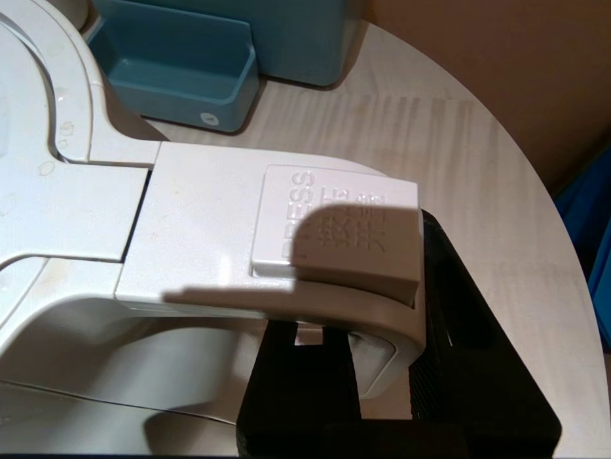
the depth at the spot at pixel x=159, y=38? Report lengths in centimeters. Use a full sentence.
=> Relative to the camera, the spot at pixel x=159, y=38 sits at a depth of 30.9 cm.
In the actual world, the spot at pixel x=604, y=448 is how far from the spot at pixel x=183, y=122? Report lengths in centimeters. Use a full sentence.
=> A string stretched from the spot at pixel x=604, y=448 to the spot at pixel x=183, y=122 would measure 31.7 cm.
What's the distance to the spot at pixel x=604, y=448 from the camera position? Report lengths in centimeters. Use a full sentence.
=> The spot at pixel x=604, y=448 appears at a camera distance of 19.5 cm.
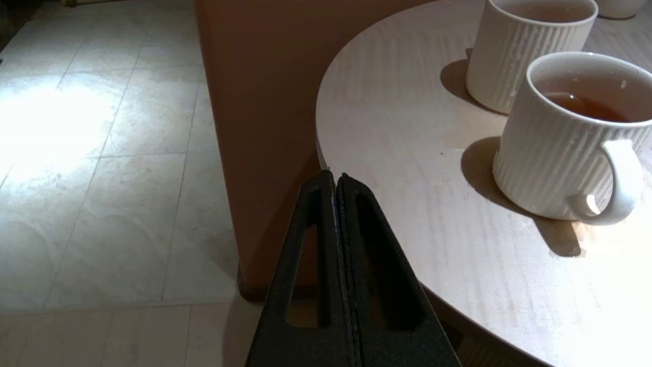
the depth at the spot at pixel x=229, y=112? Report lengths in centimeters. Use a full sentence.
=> Relative to the camera, the spot at pixel x=229, y=112 sits at a depth of 77.3 cm.
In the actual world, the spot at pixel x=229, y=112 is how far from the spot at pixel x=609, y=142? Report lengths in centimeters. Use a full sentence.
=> A string stretched from the spot at pixel x=229, y=112 to the spot at pixel x=609, y=142 would measure 58.8 cm.
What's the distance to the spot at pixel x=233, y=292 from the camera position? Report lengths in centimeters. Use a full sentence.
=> The spot at pixel x=233, y=292 appears at a camera distance of 118.8 cm.
